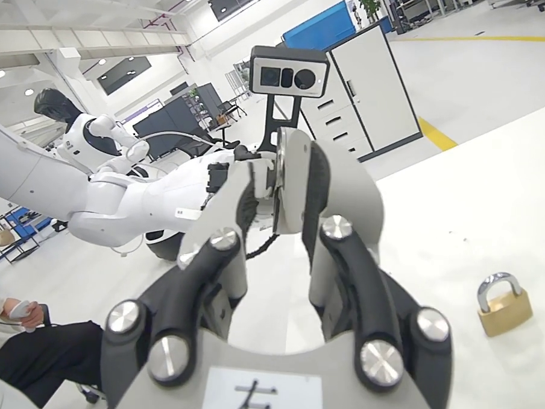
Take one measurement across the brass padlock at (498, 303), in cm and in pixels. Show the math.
Actual size ~ 4.4 cm
Endpoints: (477, 314), (525, 290)
Apparent size = sqrt((525 - 477)**2 + (314 - 290)**2) = 54 px
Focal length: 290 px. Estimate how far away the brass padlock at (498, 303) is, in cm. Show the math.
Distance from the camera = focal length * actual size / apparent size = 290 * 4.4 / 54 = 23.6 cm
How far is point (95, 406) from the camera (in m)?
1.480
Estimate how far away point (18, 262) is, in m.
4.583
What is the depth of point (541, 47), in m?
2.339
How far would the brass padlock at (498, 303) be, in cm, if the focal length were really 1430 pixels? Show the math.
Distance from the camera = focal length * actual size / apparent size = 1430 * 4.4 / 54 = 116.5 cm
